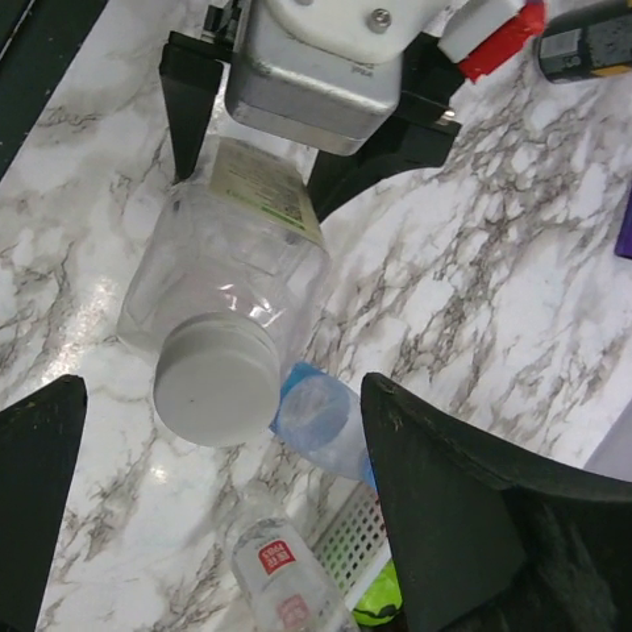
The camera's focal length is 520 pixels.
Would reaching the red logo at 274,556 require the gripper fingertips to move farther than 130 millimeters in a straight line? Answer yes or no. Yes
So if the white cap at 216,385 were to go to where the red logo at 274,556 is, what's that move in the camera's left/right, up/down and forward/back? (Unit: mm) right by 33, then down by 161, then forward by 236
